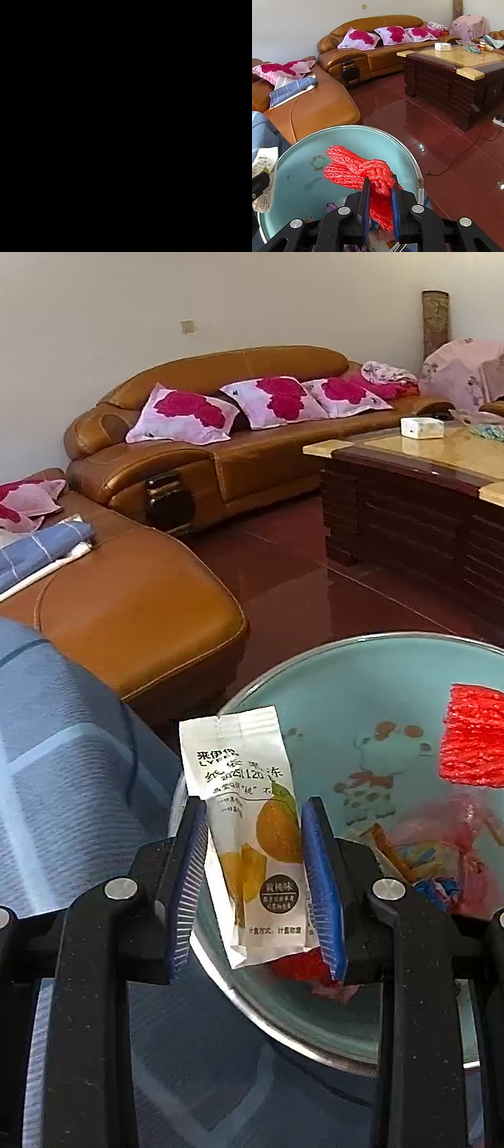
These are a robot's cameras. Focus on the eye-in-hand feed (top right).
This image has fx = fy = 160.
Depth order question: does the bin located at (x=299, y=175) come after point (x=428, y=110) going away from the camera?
Nope
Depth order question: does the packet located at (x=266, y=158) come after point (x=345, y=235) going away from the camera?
Yep
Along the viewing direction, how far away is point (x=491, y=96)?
Seen from the camera, point (x=491, y=96) lies at a depth of 99.8 centimeters.
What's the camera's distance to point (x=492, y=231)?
Point (x=492, y=231) sits 47.6 centimeters from the camera.
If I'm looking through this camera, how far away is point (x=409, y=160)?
Looking through the camera, point (x=409, y=160) is about 17.6 centimeters away.
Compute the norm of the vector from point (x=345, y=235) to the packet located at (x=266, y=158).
The 3D distance between point (x=345, y=235) and the packet located at (x=266, y=158) comes to 15.7 centimeters.
